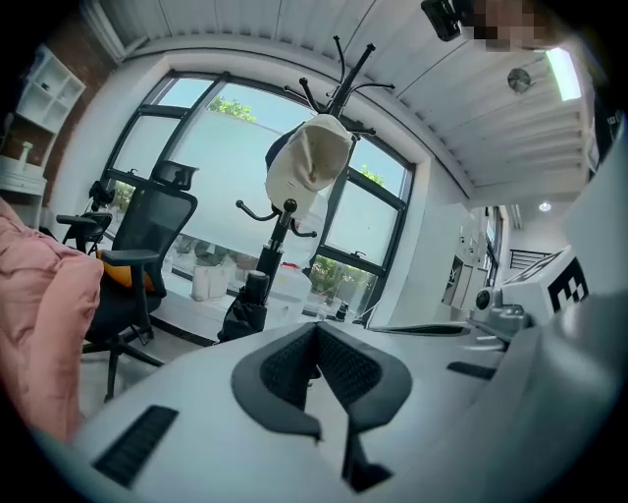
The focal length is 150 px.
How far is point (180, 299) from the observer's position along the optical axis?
80.9 centimetres

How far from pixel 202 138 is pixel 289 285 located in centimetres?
161.8

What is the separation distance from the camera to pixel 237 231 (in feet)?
3.901

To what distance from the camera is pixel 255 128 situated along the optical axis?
1.140m

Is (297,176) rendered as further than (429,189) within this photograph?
No

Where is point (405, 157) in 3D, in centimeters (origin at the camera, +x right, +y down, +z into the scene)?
(119.7, -123.5, 157.3)

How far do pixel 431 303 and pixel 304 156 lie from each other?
141.3 cm

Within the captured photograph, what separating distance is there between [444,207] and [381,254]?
82.7 cm

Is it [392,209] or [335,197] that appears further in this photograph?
[392,209]

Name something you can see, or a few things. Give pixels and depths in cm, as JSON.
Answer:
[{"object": "umbrella", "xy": [245, 309], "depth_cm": 26.2}]

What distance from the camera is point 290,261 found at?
2.494 feet

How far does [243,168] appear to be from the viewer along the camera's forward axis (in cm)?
115.0

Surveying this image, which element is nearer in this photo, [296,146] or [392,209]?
[296,146]

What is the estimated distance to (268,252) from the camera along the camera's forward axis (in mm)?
320

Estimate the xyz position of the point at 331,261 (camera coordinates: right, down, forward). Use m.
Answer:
(0.166, 0.106, 1.482)

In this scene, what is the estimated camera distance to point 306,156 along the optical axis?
257mm

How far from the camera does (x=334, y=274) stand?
4.956 ft

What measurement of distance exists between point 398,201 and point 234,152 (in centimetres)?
182.0
